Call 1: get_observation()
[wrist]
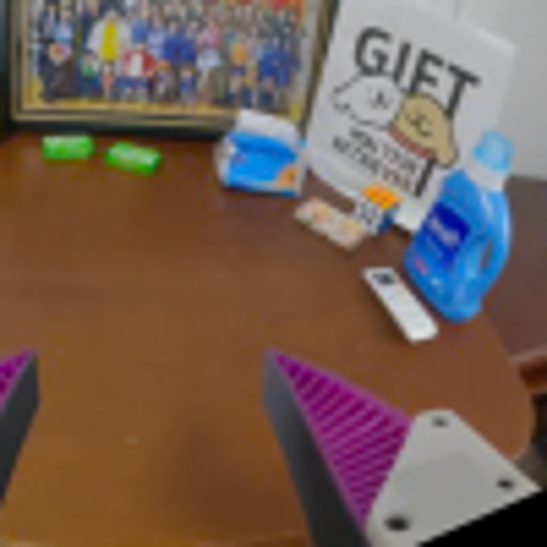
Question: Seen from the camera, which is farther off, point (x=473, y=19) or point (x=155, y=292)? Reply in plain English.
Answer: Point (x=473, y=19) is the farther one.

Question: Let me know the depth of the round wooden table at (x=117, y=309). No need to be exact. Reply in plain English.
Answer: Around 0.52 m.

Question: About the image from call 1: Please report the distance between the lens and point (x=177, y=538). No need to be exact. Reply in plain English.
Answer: Roughly 0.35 m.

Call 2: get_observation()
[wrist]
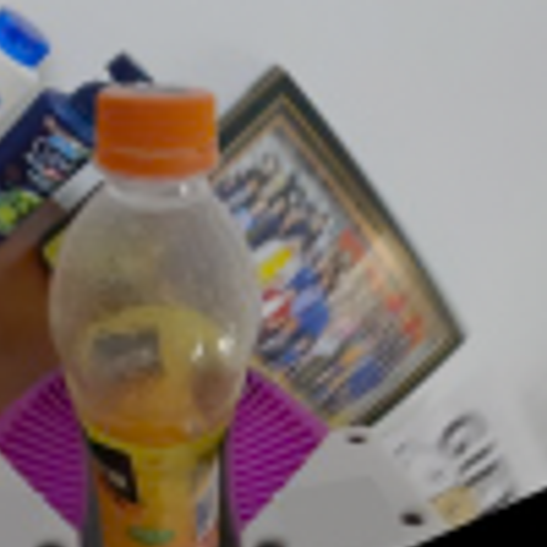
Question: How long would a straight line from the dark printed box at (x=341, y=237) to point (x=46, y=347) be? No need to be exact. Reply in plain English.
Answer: Around 0.42 m, point to point.

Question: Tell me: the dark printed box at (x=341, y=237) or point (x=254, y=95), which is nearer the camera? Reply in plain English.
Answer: Point (x=254, y=95), it seems.

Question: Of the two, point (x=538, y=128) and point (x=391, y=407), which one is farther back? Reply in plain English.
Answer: Point (x=391, y=407) is further away.

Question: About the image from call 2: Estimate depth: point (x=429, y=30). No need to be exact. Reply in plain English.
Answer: Roughly 0.60 m from the viewpoint.

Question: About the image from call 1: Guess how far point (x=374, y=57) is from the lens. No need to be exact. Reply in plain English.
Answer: The camera is 0.70 m from point (x=374, y=57).

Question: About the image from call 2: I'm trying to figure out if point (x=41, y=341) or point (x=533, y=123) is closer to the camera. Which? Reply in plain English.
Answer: Point (x=41, y=341) is nearer.

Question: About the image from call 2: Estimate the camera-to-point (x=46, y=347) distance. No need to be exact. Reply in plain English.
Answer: I'd say 0.43 m.

